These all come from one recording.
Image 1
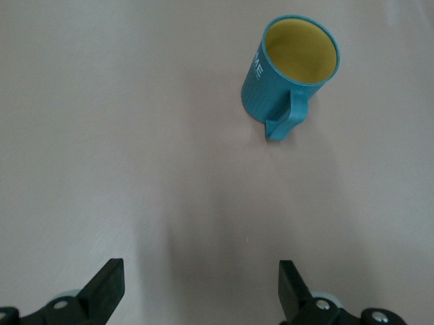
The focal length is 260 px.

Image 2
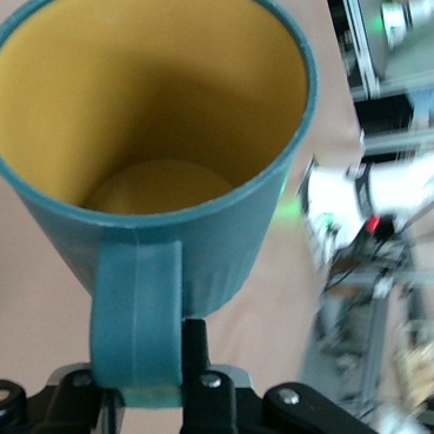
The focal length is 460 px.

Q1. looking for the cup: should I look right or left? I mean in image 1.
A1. right

